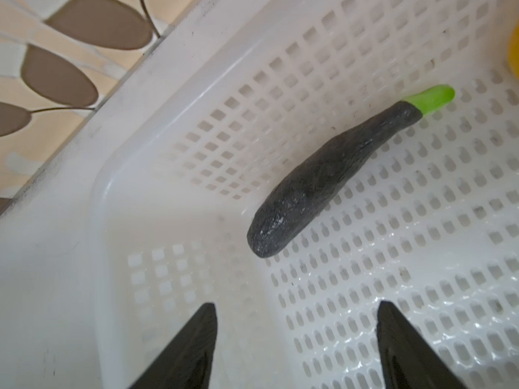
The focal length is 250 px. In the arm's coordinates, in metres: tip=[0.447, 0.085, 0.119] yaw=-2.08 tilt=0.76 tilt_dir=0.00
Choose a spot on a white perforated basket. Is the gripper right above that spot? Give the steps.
White perforated basket: at (278, 81)
Going straight down, the gripper lands at: (353, 270)
Error right in the image ≈ -0.016 m
Error up in the image ≈ 0.101 m
Image right, in the arm's axes = (cos(yaw), sin(yaw)) = (cos(-2.08), sin(-2.08)) = (-0.487, -0.873)
Image up, in the arm's axes = (-sin(yaw), cos(yaw)) = (0.873, -0.487)
Move = error right * image right + error up * image up = -0.016 * (-0.487, -0.873) + 0.101 * (0.873, -0.487) = (0.096, -0.035) m
New position = tip + move = (0.447, 0.085) + (0.096, -0.035) = (0.543, 0.050) m
Distance to move = sqrt(0.096^2 + (-0.035)^2) = 0.102 m
Lined up (within 0.02 m)? 0.102 >= 0.02, so no
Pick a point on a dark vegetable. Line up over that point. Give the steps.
Dark vegetable: at (317, 183)
Going straight down, the gripper lands at: (353, 270)
Error right in the image ≈ -0.013 m
Error up in the image ≈ 0.056 m
Image right, in the arm's axes = (cos(yaw), sin(yaw)) = (cos(-2.08), sin(-2.08)) = (-0.487, -0.873)
Image up, in the arm's axes = (-sin(yaw), cos(yaw)) = (0.873, -0.487)
Move = error right * image right + error up * image up = -0.013 * (-0.487, -0.873) + 0.056 * (0.873, -0.487) = (0.055, -0.016) m
New position = tip + move = (0.447, 0.085) + (0.055, -0.016) = (0.502, 0.069) m
Distance to move = sqrt(0.055^2 + (-0.016)^2) = 0.057 m
Lined up before moving (within 0.02 m)? 0.057 >= 0.02, so no
